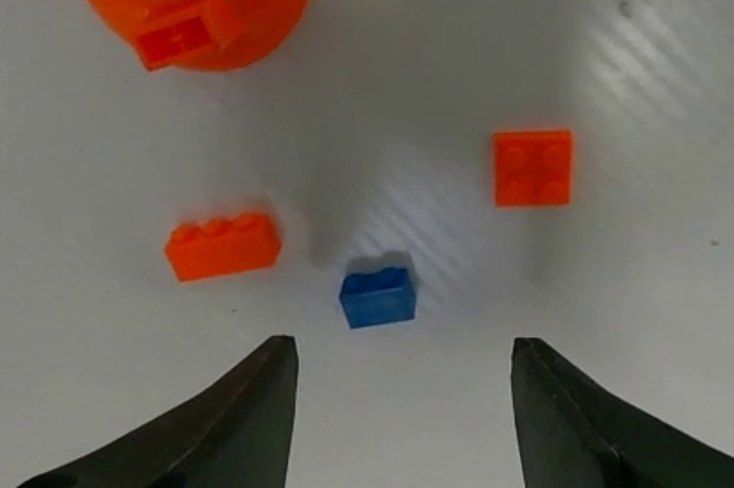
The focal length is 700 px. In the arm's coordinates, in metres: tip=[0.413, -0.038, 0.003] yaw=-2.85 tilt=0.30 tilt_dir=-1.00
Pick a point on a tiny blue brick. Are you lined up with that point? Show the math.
Tiny blue brick: at (379, 297)
Spot straight below the gripper: (407, 313)
Offset right in the image ≈ -0.007 m
Offset up in the image ≈ 0.004 m
Image right, in the arm's axes = (cos(yaw), sin(yaw)) = (cos(-2.85), sin(-2.85)) = (-0.958, -0.287)
Image up, in the arm's axes = (-sin(yaw), cos(yaw)) = (0.287, -0.958)
Move = offset right × image right + offset up × image up = -0.007 × (-0.958, -0.287) + 0.004 × (0.287, -0.958) = (0.008, -0.002) m
Goal = tip + move = (0.413, -0.038) + (0.008, -0.002) = (0.421, -0.040) m
Length of the move = √(0.008² + (-0.002)²) = 0.008 m
Lined up (within 0.02 m)? 0.008 < 0.02, so yes
